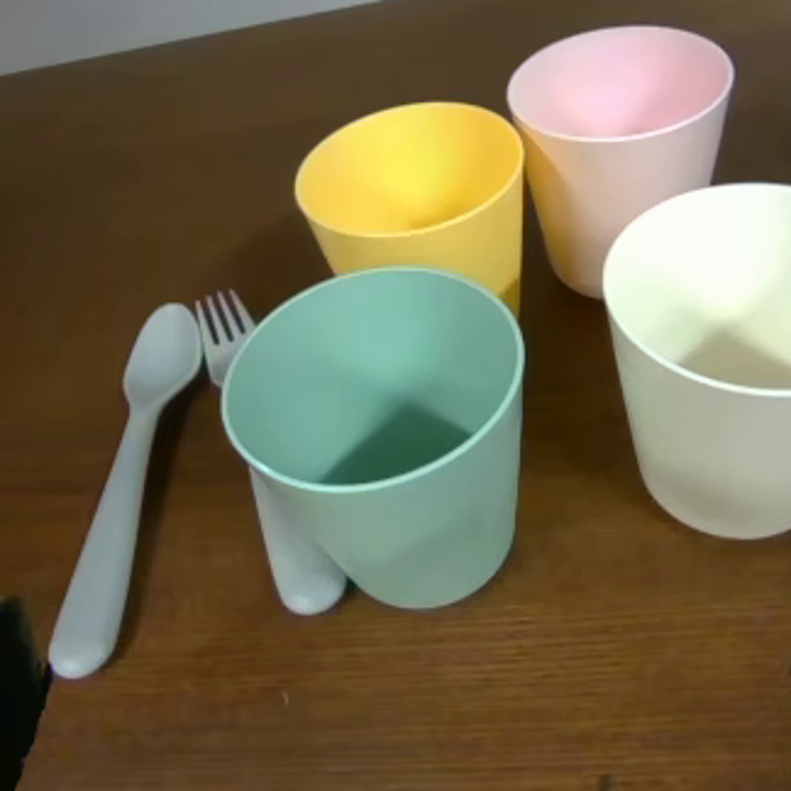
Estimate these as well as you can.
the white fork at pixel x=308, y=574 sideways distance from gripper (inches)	1.5 left
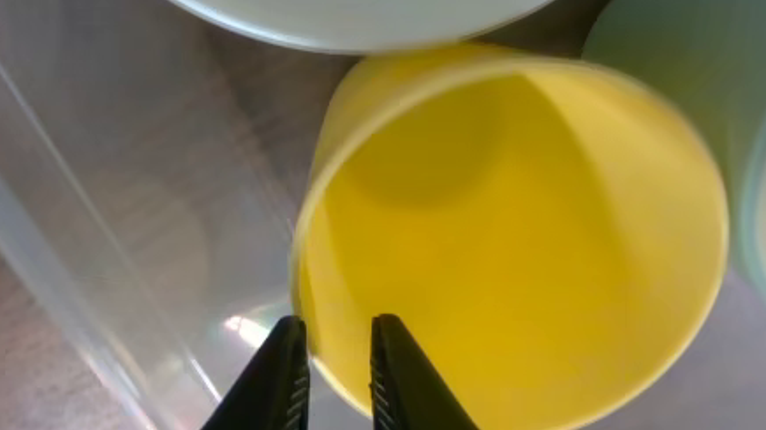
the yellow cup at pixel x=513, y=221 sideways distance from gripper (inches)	1.8 right
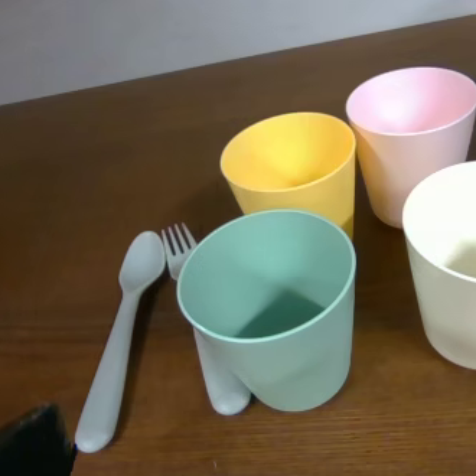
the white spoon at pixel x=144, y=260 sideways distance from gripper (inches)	4.3 left
